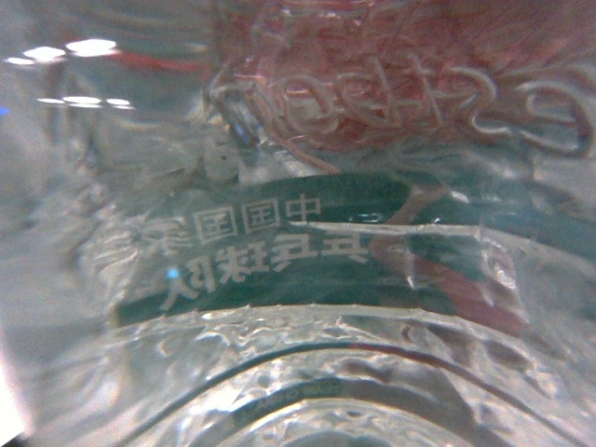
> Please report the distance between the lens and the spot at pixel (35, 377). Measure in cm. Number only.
19.0
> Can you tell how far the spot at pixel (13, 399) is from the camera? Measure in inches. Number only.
7.7
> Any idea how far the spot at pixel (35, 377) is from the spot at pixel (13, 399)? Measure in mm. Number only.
22
